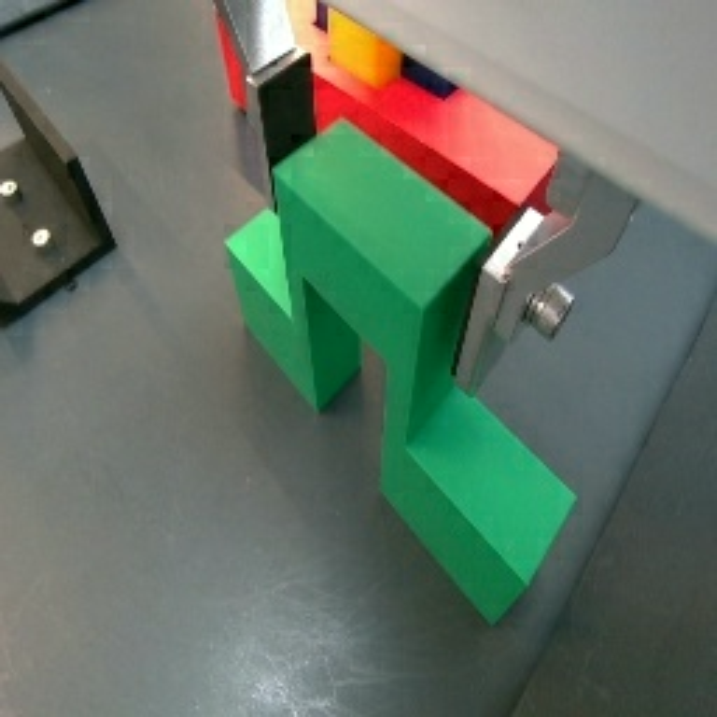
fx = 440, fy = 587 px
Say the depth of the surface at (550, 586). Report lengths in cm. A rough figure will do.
17 cm
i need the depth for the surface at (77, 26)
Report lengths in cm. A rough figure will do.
40 cm
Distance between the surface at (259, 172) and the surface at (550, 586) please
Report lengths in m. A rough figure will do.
0.25 m
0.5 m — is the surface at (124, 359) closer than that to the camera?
Yep
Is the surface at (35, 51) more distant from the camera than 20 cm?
Yep
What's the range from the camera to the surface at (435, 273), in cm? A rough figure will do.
11 cm
